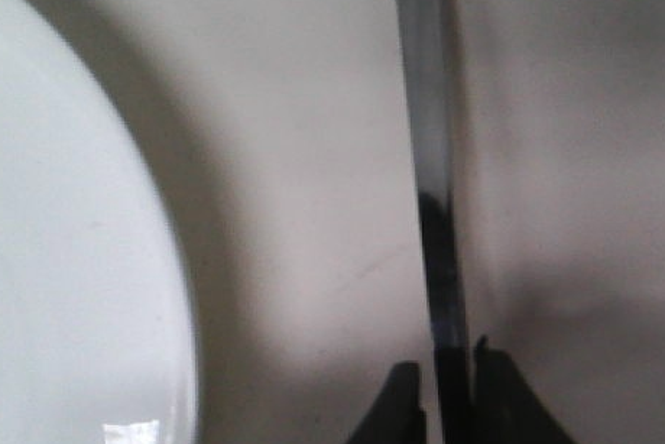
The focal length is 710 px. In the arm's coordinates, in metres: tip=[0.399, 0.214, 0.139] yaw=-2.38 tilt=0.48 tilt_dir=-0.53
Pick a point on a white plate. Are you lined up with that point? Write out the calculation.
White plate: at (87, 344)
Going straight down, the gripper lands at: (464, 401)
Gap right in the picture ≈ -0.072 m
Gap up in the picture ≈ 0.011 m
Picture right, in the arm's axes = (cos(yaw), sin(yaw)) = (cos(-2.38), sin(-2.38)) = (-0.724, -0.690)
Picture up, in the arm's axes = (-sin(yaw), cos(yaw)) = (0.690, -0.724)
Move = gap right × picture right + gap up × picture up = -0.072 × (-0.724, -0.690) + 0.011 × (0.690, -0.724) = (0.060, 0.042) m
Target = tip + move = (0.399, 0.214) + (0.060, 0.042) = (0.459, 0.256) m
Distance to move = √(0.060² + 0.042²) = 0.073 m
Lined up (within 0.02 m)? 0.073 ≥ 0.02, so no
